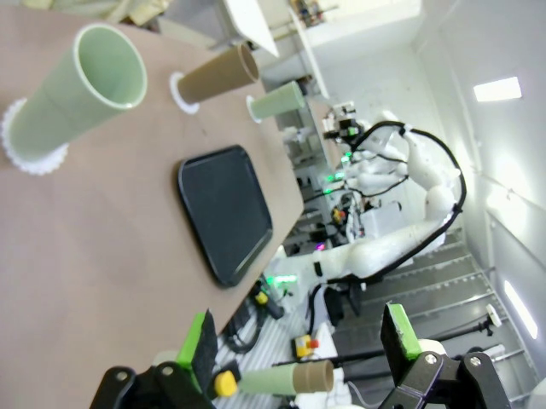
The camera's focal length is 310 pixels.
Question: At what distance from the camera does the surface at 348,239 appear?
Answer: The estimated depth of the surface at 348,239 from the camera is 246.7 cm.

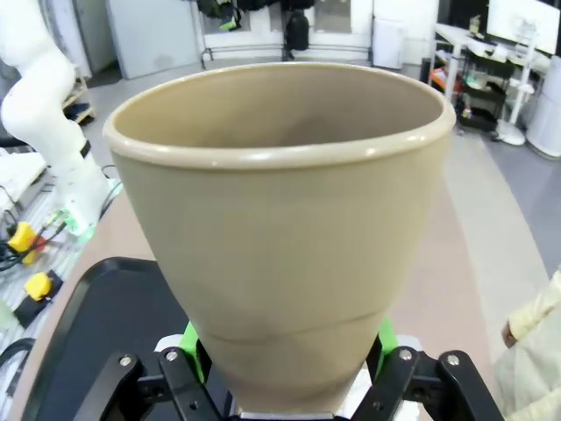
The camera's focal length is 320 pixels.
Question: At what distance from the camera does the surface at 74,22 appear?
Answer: The estimated depth of the surface at 74,22 from the camera is 282.7 cm.

